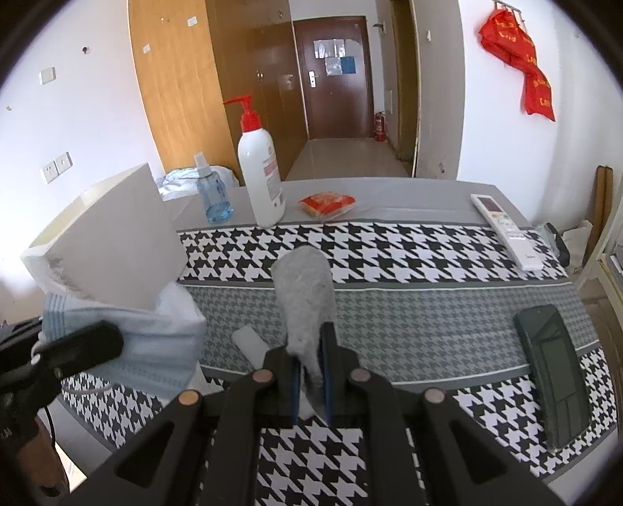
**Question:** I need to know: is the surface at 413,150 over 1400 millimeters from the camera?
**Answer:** yes

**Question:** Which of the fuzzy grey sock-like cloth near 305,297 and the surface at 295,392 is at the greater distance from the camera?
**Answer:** the fuzzy grey sock-like cloth near 305,297

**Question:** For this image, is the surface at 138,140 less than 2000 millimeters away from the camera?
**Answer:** yes

